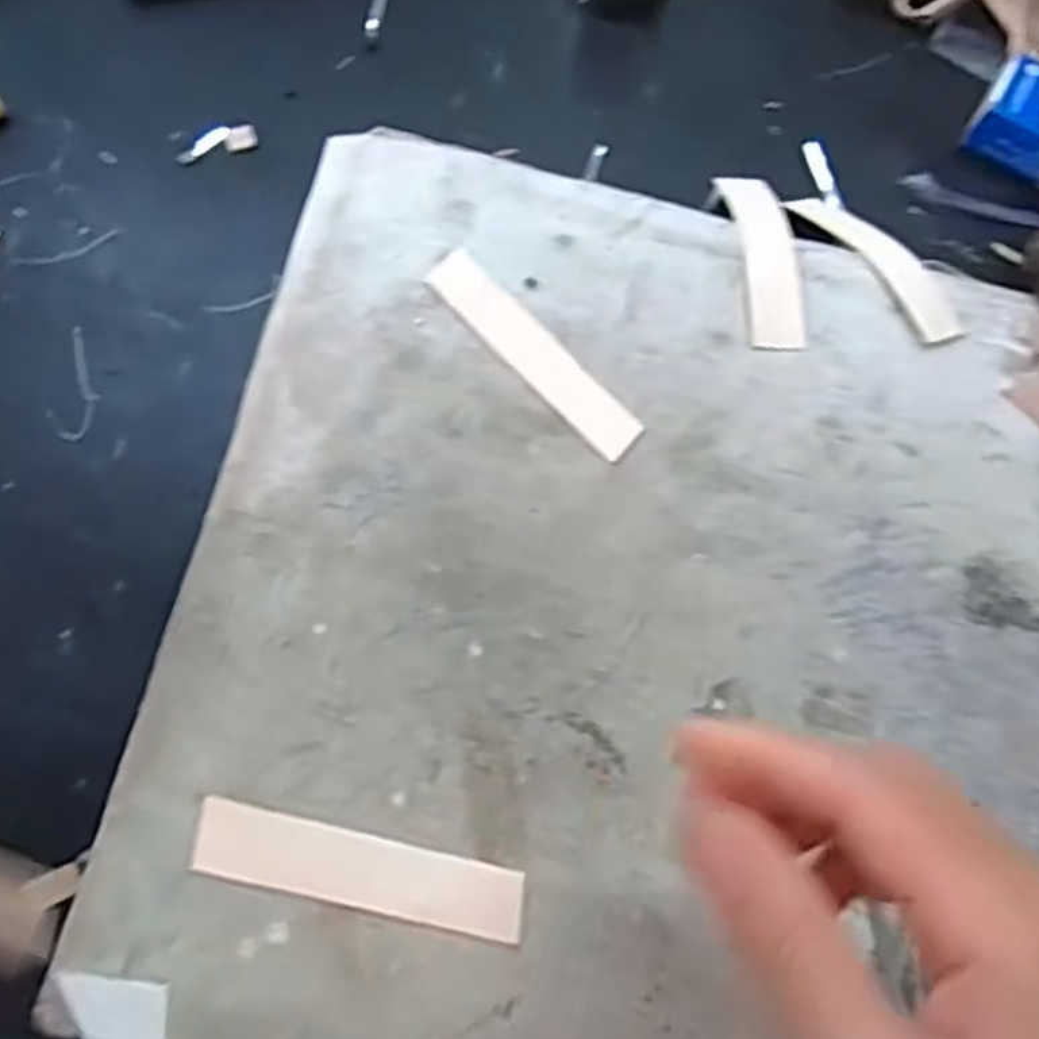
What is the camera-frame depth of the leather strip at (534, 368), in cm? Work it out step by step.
Edge pixels: (439, 262), (630, 447)
Real span across the view ≈ 8.9 cm
Span in pixels = √((630 − 439)² + (447 − 262)²) = 266 px
Focal length ≈ 1000 px
Depth = focal length × real span ÷ span in pixels = 1000 × 8.9 ÷ 266 = 33.5 cm
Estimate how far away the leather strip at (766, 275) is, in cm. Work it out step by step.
Edge pixels: (745, 178), (787, 351)
Real span across the view ≈ 6.6 cm
Span in pixels = √((787 − 745)² + (351 − 178)²) = 178 px
Depth = focal length × real span ÷ span in pixels = 1000 × 6.6 ÷ 178 = 37.1 cm
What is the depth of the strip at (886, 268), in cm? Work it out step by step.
Edge pixels: (815, 198), (957, 339)
Real span across the view ≈ 7.4 cm
Span in pixels = √((957 − 815)² + (339 − 198)²) = 200 px
Depth = focal length × real span ÷ span in pixels = 1000 × 7.4 ÷ 200 = 37.0 cm
